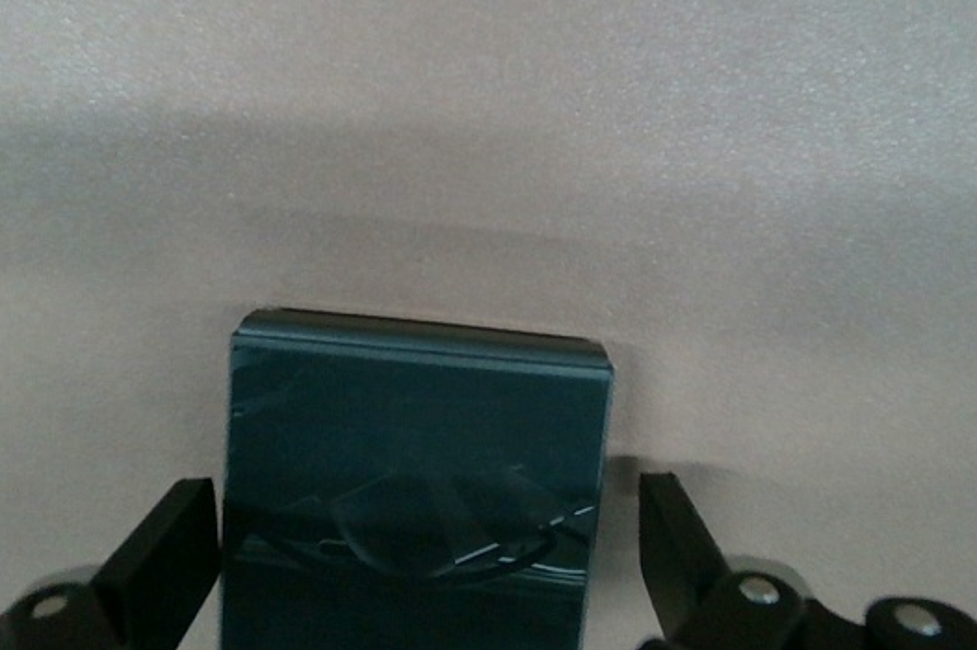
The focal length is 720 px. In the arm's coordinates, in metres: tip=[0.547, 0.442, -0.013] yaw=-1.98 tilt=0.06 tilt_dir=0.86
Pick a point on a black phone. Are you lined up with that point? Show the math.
Black phone: at (413, 506)
Spot straight below the gripper: (429, 489)
Error right in the picture ≈ 0.001 m
Error up in the picture ≈ 0.011 m, ignoring height (the point only appears below the landing spot because of the viewpoint)
Picture right, in the arm's axes = (cos(yaw), sin(yaw)) = (cos(-1.98), sin(-1.98)) = (-0.398, -0.917)
Picture up, in the arm's axes = (-sin(yaw), cos(yaw)) = (0.917, -0.398)
Move = error right × picture right + error up × picture up = 0.001 × (-0.398, -0.917) + 0.011 × (0.917, -0.398) = (0.010, -0.005) m
Goal = tip + move = (0.547, 0.442) + (0.010, -0.005) = (0.557, 0.437) m
Distance to move = √(0.010² + (-0.005)²) = 0.011 m
Lined up (within 0.02 m)? 0.011 < 0.02, so yes
